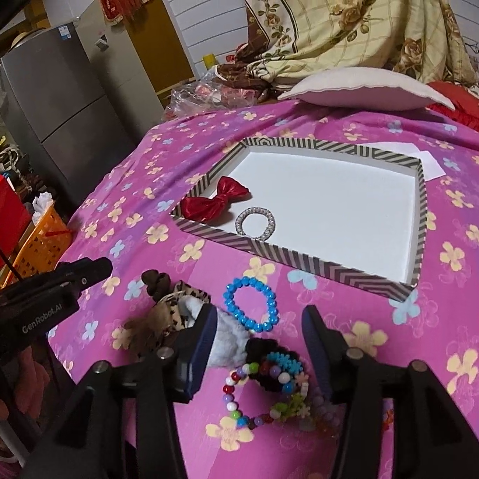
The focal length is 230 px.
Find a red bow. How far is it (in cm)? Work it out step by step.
Location: (196, 208)
Edge pixels: (184, 217), (241, 184)
Span in the image = sqrt((241 - 184)^2 + (217 - 184)^2) = 66 px
Real span: about 10.0 cm
Depth = focal length * real span / span in the image = 230 * 10.0 / 66 = 34.8 cm
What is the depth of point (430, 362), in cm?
14.7
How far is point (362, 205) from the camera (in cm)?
27.8
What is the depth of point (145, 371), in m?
0.066
